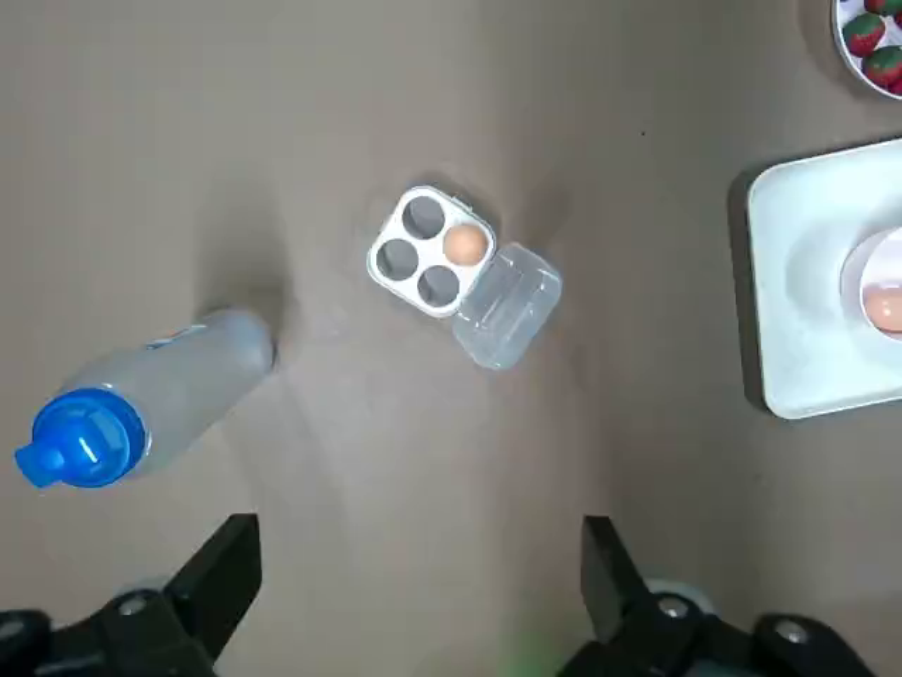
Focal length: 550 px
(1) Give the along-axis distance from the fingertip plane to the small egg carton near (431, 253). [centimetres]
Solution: approximately 37.6 cm
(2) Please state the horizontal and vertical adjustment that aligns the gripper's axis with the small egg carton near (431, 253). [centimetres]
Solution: left: 1.8 cm / up: 9.2 cm
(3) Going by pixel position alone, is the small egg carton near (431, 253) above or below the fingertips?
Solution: above
